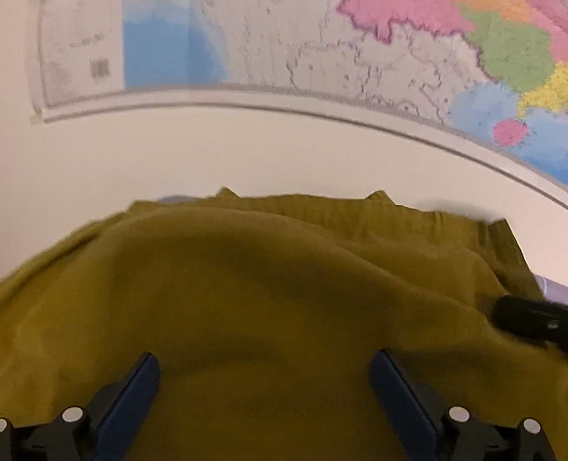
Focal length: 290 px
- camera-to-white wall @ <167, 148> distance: 10.9 in
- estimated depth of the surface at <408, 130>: 8.7 in
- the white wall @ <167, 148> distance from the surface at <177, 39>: 4.5 in
